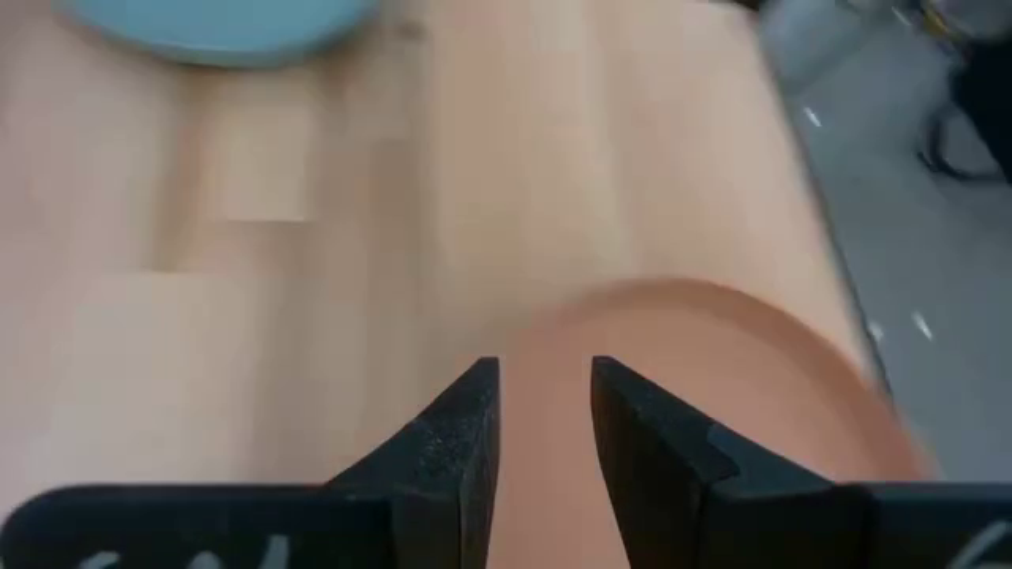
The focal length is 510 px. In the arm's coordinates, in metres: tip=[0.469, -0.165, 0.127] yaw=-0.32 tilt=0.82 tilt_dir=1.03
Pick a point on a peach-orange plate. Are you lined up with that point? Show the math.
Peach-orange plate: pixel (785, 386)
Going straight down, the gripper lands at: (461, 450)
Gap right in the image ≈ 0.115 m
Gap up in the image ≈ 0.020 m
Image right, in the arm's axes = (cos(yaw), sin(yaw)) = (cos(-0.32), sin(-0.32)) = (0.949, -0.315)
Image up, in the arm's axes = (-sin(yaw), cos(yaw)) = (0.315, 0.949)
Move = gap right * image right + gap up * image up = 0.115 * (0.949, -0.315) + 0.020 * (0.315, 0.949) = (0.115, -0.017) m
Goal = tip + move = (0.469, -0.165) + (0.115, -0.017) = (0.584, -0.182) m
Distance to move = sqrt(0.115^2 + (-0.017)^2) = 0.116 m
Lined up (within 0.02 m)? 0.116 >= 0.02, so no
